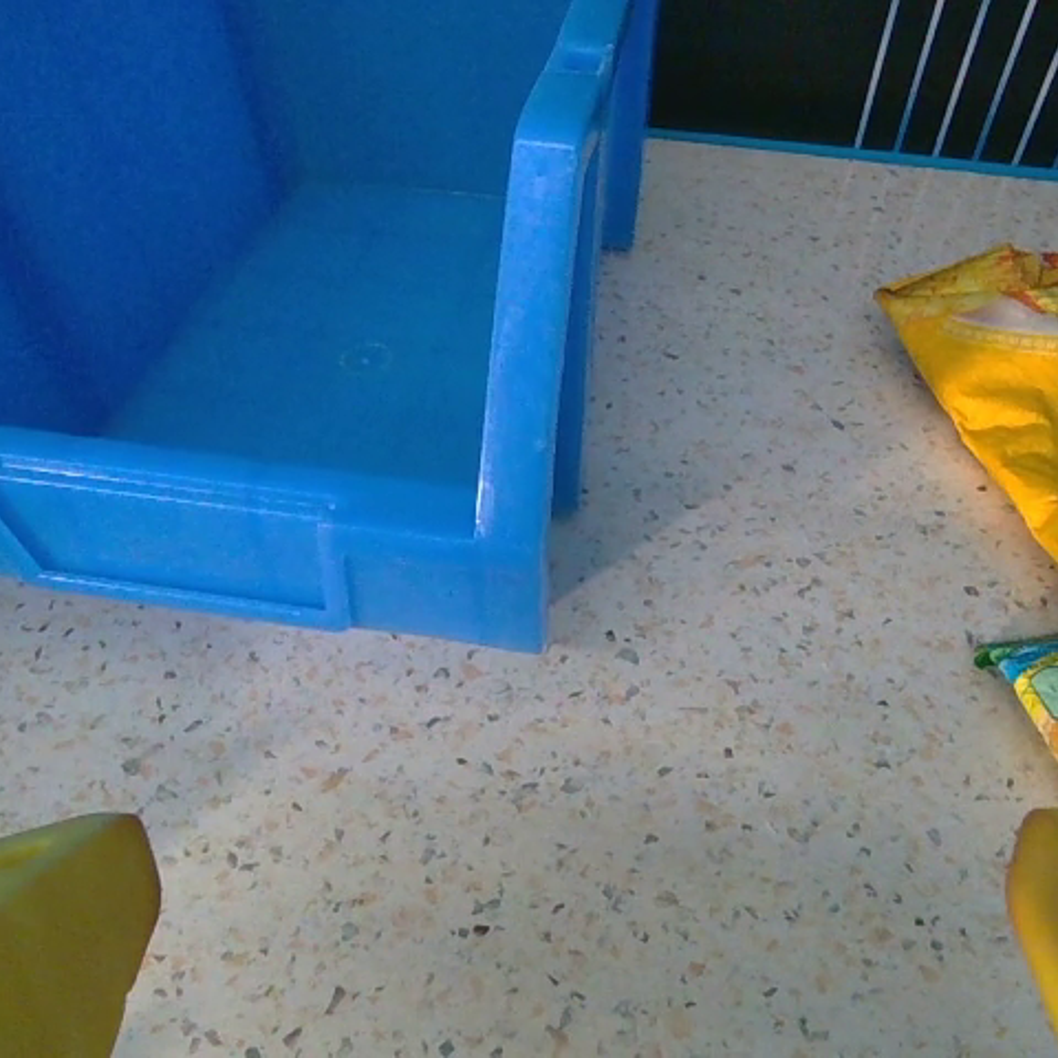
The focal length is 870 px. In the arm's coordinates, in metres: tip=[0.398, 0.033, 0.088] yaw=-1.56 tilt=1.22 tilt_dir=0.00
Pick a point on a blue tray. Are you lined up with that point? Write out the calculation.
Blue tray: pixel (228, 285)
Where the gripper would land, going straight down: (561, 1044)
Error right in the picture: about -0.115 m
Error up in the picture: about 0.224 m
Picture right, in the arm's axes = (cos(yaw), sin(yaw)) = (cos(-1.56), sin(-1.56)) = (0.011, -1.000)
Picture up, in the arm's axes = (-sin(yaw), cos(yaw)) = (1.000, 0.011)
Move = error right * picture right + error up * picture up = -0.115 * (0.011, -1.000) + 0.224 * (1.000, 0.011) = (0.223, 0.117) m
Target = tip + move = (0.398, 0.033) + (0.223, 0.117) = (0.621, 0.150) m
Distance to move = sqrt(0.223^2 + 0.117^2) = 0.252 m
Lined up (within 0.02 m)? 0.252 >= 0.02, so no
